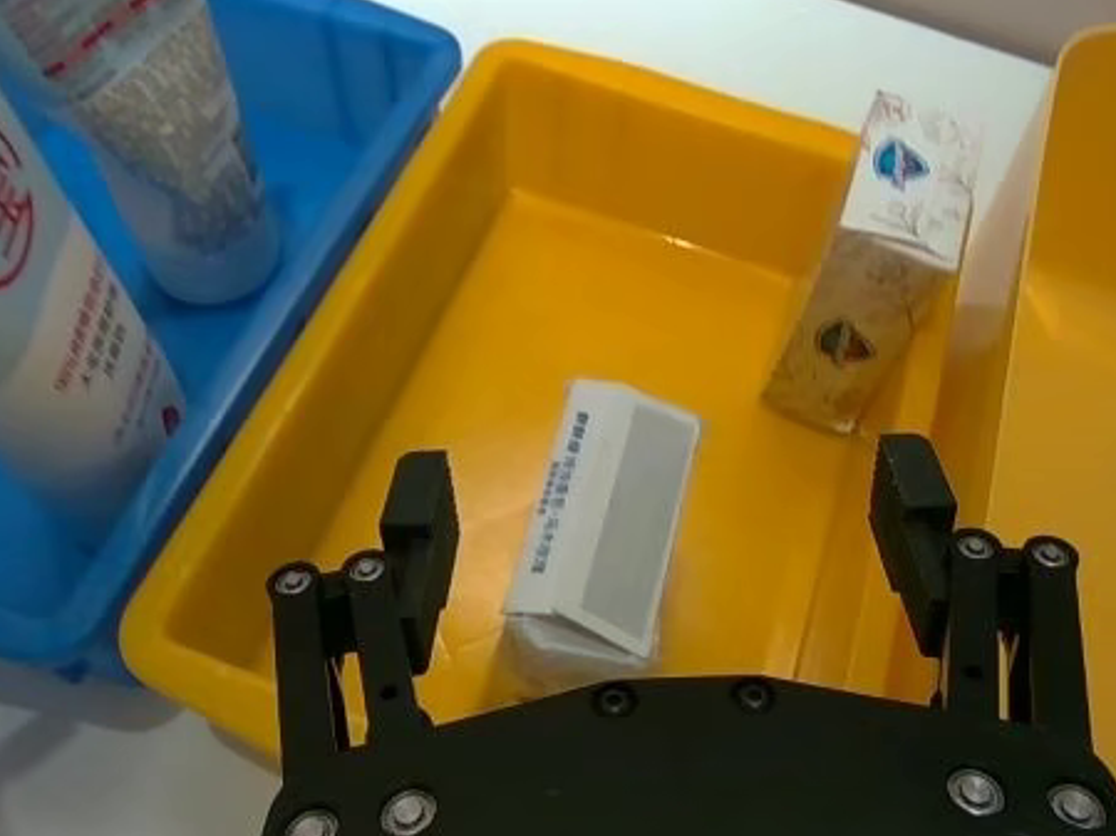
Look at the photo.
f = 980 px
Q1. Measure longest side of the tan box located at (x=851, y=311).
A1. 11.1 centimetres

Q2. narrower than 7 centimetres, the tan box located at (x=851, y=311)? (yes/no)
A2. Yes

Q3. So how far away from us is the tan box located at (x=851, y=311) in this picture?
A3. 29.0 centimetres

